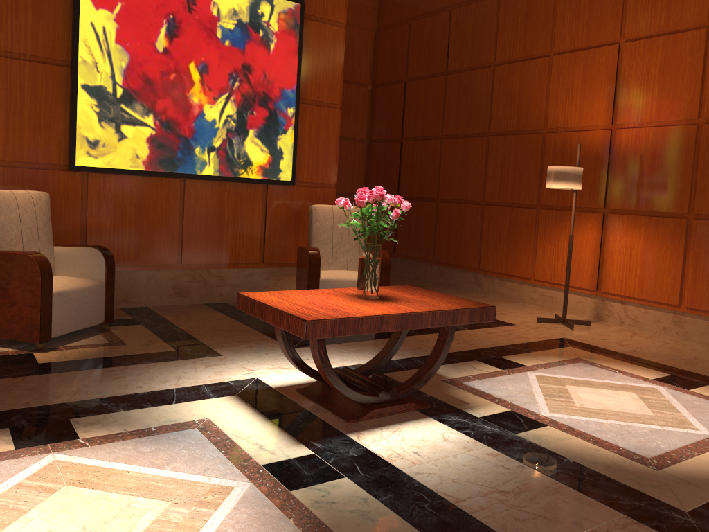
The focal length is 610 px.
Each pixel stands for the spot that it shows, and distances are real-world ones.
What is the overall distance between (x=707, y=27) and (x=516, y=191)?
7.77 feet

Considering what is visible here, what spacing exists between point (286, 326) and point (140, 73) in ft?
10.5

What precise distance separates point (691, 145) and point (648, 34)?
114cm

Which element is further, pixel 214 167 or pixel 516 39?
pixel 516 39

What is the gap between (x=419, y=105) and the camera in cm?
815

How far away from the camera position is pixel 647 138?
5.56 m

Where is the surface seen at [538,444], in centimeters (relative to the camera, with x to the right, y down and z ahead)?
(84, 92, 279)

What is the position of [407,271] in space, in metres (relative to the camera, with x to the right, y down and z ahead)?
(0.73, 0.42, 8.42)

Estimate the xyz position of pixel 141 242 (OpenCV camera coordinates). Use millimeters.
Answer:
(-1807, 11, 5207)

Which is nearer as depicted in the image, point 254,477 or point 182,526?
point 182,526

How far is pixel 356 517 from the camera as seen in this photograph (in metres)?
2.06

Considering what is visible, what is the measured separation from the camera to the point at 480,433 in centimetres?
288

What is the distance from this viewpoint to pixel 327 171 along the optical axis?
618 cm

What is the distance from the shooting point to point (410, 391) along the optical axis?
3.16 metres

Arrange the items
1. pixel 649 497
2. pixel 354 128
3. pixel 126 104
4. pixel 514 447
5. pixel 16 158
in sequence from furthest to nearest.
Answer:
pixel 354 128 > pixel 126 104 > pixel 16 158 > pixel 514 447 > pixel 649 497

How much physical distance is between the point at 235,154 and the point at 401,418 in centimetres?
329

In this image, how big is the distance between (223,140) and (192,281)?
4.26ft

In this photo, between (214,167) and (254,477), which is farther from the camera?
(214,167)

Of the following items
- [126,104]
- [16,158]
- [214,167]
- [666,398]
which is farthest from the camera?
[214,167]

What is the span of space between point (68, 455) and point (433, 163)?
20.4ft

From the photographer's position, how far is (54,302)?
388 centimetres

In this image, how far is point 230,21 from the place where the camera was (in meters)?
5.39

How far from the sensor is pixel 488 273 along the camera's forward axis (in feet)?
23.5
